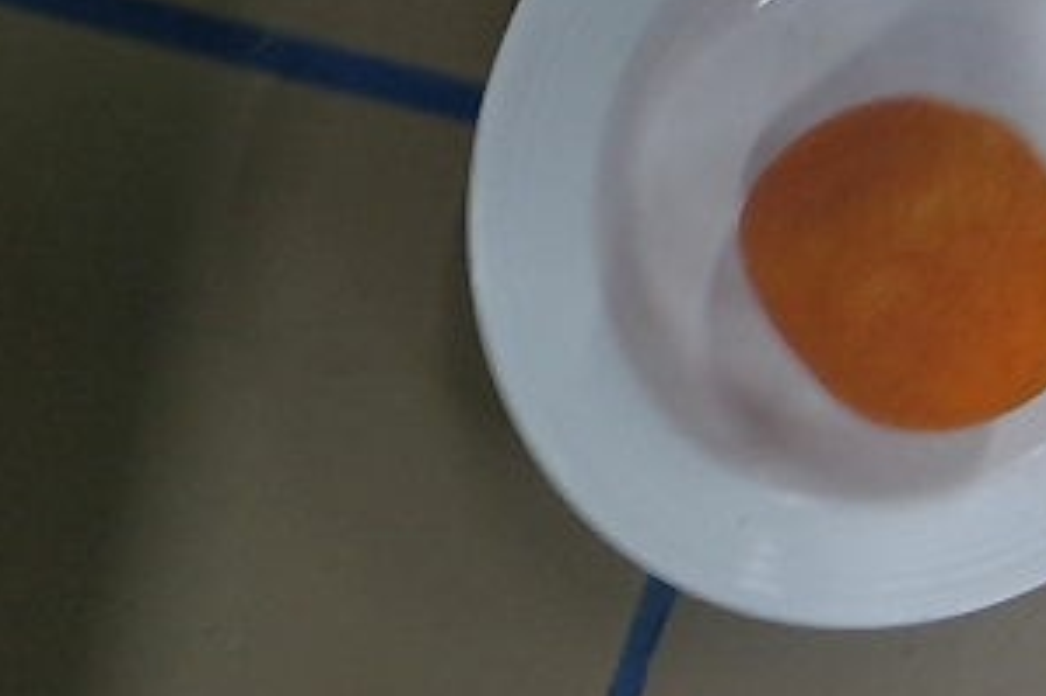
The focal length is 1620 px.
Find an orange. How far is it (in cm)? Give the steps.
Location: (914, 250)
Edge pixels: (837, 117), (1006, 412)
Apparent span = sqrt((1006 - 837)^2 + (412 - 117)^2) = 340 px
True span: about 7.4 cm
Depth = focal length * true span / apparent span = 1620 * 7.4 / 340 = 35.3 cm
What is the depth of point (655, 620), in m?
0.43
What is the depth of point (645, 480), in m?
0.39
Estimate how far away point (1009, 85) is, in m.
0.40
